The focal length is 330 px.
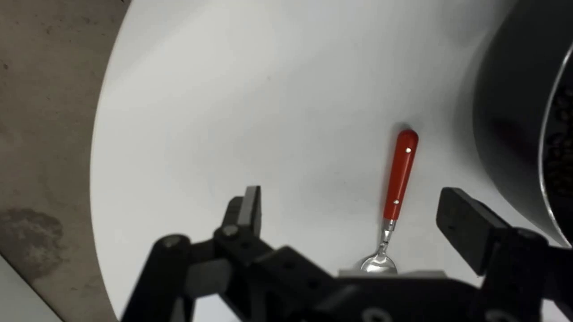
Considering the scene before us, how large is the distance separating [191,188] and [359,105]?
0.568 ft

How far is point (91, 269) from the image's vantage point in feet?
4.197

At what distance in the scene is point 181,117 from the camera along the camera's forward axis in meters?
0.291

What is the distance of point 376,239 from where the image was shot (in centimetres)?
32.9

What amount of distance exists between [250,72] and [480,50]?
189 millimetres

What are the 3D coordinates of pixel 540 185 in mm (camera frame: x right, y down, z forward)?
(148, 14, 191)

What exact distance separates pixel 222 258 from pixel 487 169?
24.1cm

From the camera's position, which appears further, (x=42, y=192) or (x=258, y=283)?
(x=42, y=192)

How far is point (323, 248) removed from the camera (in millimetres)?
334

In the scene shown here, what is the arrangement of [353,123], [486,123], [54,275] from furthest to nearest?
[54,275]
[353,123]
[486,123]

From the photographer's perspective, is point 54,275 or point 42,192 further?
point 54,275

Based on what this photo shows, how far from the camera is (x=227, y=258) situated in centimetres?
11.0

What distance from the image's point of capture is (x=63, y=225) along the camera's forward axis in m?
1.212

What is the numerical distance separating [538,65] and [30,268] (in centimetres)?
164.6

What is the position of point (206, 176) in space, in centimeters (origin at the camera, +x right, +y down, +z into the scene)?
(-7.6, 1.4, 31.0)

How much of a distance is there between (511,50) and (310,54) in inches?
5.58

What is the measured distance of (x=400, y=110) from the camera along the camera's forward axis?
0.287 m

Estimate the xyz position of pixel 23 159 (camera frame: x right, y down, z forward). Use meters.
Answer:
(-0.897, -0.006, 1.123)

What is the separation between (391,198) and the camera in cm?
30.6

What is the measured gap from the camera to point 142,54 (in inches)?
10.71

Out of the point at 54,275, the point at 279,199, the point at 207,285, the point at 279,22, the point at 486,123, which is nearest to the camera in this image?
the point at 207,285

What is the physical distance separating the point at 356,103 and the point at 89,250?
131.6 cm
